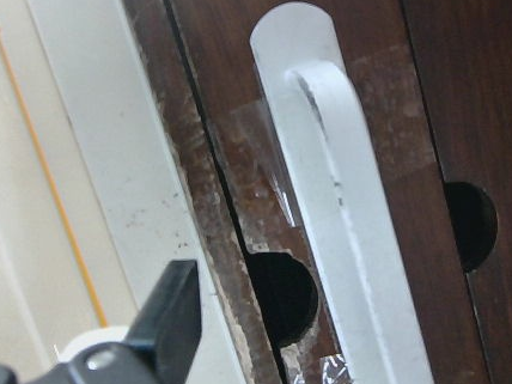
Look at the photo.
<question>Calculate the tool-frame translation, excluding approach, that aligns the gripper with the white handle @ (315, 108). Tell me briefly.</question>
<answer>It's 1.5 centimeters to the left and 4.0 centimeters up.</answer>
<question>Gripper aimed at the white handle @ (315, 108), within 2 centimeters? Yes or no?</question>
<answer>No.</answer>
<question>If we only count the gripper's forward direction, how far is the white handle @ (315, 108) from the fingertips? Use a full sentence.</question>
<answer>The approach depth from the fingertips to the white handle @ (315, 108) is about 1.4 centimeters.</answer>
